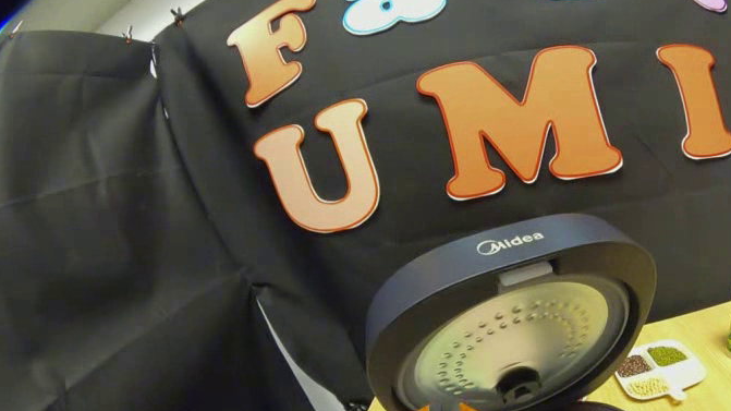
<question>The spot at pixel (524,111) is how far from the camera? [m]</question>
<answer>Approximately 0.586 m</answer>
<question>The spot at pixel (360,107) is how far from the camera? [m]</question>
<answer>Approximately 0.732 m</answer>
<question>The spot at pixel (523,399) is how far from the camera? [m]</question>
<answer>Approximately 0.237 m</answer>
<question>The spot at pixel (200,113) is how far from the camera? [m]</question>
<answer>Approximately 0.939 m</answer>
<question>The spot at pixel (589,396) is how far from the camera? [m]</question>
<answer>Approximately 0.394 m</answer>
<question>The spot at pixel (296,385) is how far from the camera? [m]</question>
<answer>Approximately 1.013 m</answer>
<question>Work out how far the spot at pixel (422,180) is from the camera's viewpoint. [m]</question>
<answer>Approximately 0.707 m</answer>
